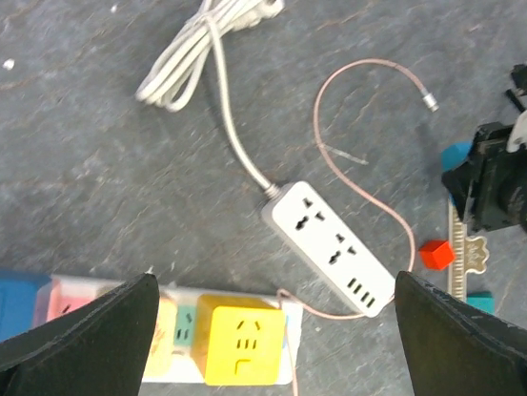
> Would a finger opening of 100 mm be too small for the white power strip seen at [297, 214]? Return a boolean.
false
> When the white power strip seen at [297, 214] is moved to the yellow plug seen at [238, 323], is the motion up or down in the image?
down
